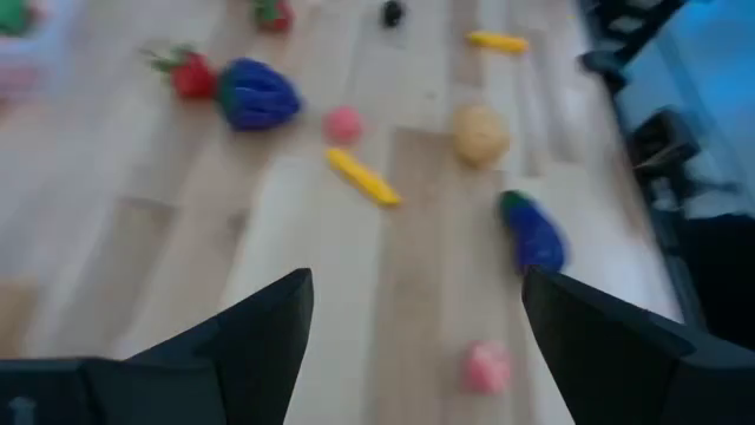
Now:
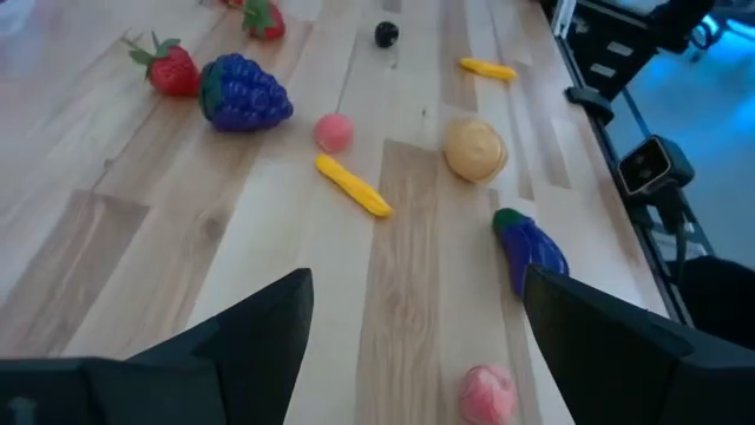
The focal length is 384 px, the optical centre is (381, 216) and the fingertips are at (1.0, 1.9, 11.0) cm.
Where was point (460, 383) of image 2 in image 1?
[461, 356]
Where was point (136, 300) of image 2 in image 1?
[177, 294]
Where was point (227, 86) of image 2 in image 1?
[241, 91]
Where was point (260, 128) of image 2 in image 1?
[274, 124]
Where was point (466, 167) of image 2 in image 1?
[471, 151]
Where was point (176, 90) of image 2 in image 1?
[196, 95]
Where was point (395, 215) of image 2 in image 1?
[404, 202]
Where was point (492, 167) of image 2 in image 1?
[495, 151]
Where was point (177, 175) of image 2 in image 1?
[202, 175]
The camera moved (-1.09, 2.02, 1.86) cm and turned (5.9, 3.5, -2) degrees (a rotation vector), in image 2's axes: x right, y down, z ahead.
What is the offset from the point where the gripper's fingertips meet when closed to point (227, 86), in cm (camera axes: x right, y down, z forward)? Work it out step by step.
In image 1: (241, 91)
Lens distortion: small
With the camera's turn undone = (241, 91) rotated by (-5.9, -3.5, 2) degrees = (222, 126)
Shift in y = 126 - 86 = 40 px
Pixels from centre = 126 - 216 = -90 px
Depth = (focal length * move down - pixels from centre * move ahead) / shift = (384 * 2.02 - (-90) * 1.86) / 40 = (775.68 - (-167.4)) / 40 = 943.08 / 40 = 23.6 cm
Right of the camera = (x - centre x) * depth / focal length = (227 - 381) * 23.6 / 384 = -9.5 cm
Down from the camera = (y - centre y) * depth / focal length = (86 - 216) * 23.6 / 384 = -8.0 cm
Offset = (right, down, depth) - fingertips = (-9.5, -8.0, 23.6) - (1.0, 1.9, 11.0) = (-10.5, -9.9, 12.6) cm
Between the fingers? no
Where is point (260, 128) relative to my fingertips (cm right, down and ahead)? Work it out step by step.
In image 1: (274, 124)
Lens distortion: small
With the camera's turn undone = (274, 124) rotated by (-5.9, -3.5, 2) degrees = (253, 160)
Shift in y = 160 - 128 = 32 px
Pixels from centre = 160 - 216 = -56 px
Depth = (focal length * move down - pixels from centre * move ahead) / shift = (384 * 2.02 - (-56) * 1.86) / 32 = (775.68 - (-104.16)) / 32 = 879.84 / 32 = 27.5 cm
Right of the camera = (x - centre x) * depth / focal length = (260 - 381) * 27.5 / 384 = -8.7 cm
Down from the camera = (y - centre y) * depth / focal length = (128 - 216) * 27.5 / 384 = -6.3 cm
Offset = (right, down, depth) - fingertips = (-8.7, -6.3, 27.5) - (1.0, 1.9, 11.0) = (-9.7, -8.2, 16.5) cm
Between the fingers? no
